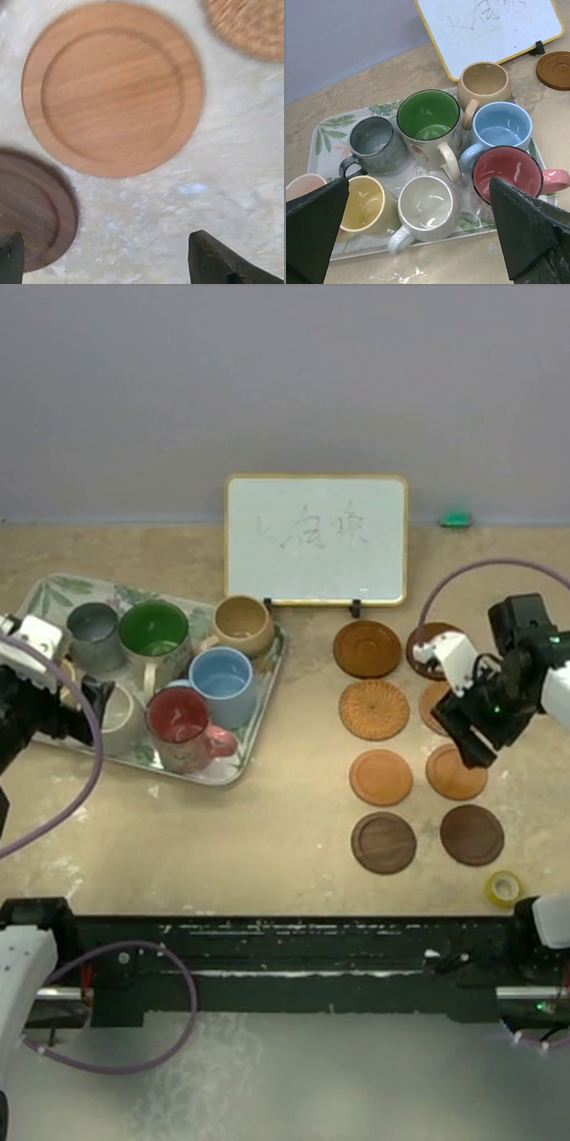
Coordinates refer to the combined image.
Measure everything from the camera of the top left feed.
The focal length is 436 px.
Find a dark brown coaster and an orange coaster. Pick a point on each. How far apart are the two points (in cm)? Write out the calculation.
Dark brown coaster: at (1, 207), depth: about 25.7 cm
Orange coaster: at (113, 87), depth: about 21.2 cm
Offset in the image plane: about 8.9 cm
Depth offset = 25.7 - 21.2 = 4.5 cm
Distance = sqrt(offset in the image plane^2 + depth offset^2) = sqrt(8.9^2 + 4.5^2) = 10.0 cm
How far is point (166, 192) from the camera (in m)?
0.25
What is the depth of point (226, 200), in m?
0.26
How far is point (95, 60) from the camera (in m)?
0.20
